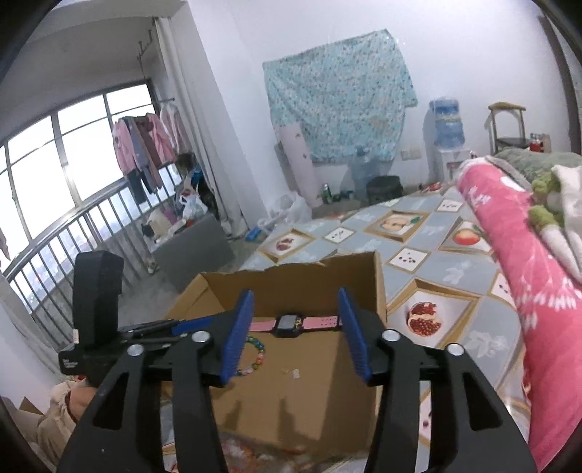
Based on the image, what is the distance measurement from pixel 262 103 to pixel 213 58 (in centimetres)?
65.3

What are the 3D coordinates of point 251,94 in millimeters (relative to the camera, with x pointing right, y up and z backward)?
(-385, 1280, -1652)

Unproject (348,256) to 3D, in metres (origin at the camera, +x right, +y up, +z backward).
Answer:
(0.064, -0.020, -0.260)

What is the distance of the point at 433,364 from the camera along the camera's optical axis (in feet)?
0.197

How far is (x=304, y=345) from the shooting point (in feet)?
0.958

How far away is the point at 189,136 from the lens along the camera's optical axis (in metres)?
1.572

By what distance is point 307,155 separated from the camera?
5.970ft

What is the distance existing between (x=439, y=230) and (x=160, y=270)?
2414mm

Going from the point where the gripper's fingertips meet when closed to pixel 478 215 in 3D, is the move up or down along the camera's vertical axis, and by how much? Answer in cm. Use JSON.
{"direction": "up", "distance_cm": 9.1}

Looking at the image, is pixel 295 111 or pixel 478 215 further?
pixel 295 111

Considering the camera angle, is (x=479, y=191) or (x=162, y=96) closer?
(x=479, y=191)

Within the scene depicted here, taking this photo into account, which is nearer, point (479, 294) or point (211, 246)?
point (479, 294)

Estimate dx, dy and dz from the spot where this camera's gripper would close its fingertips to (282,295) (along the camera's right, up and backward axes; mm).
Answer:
(-20, -46, -198)

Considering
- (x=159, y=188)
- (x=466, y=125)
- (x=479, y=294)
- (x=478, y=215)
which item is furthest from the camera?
(x=159, y=188)

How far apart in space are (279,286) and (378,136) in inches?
68.09

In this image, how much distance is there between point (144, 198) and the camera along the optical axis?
201.4cm

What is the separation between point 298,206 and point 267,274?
1.461 m

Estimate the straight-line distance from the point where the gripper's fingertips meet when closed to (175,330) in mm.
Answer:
146

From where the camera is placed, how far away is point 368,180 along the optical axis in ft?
5.593

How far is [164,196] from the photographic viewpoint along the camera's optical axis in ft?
7.624

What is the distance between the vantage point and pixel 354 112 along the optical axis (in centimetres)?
157.8

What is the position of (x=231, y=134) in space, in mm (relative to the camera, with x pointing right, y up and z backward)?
(-490, 811, -1546)

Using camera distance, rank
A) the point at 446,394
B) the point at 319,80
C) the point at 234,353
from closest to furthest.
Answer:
the point at 446,394
the point at 234,353
the point at 319,80

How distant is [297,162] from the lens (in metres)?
1.827

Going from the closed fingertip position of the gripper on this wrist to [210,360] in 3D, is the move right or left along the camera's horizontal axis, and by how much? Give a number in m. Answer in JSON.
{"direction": "left", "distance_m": 0.032}

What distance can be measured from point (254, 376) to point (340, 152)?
186.9 cm

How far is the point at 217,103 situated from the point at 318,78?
85.0 centimetres
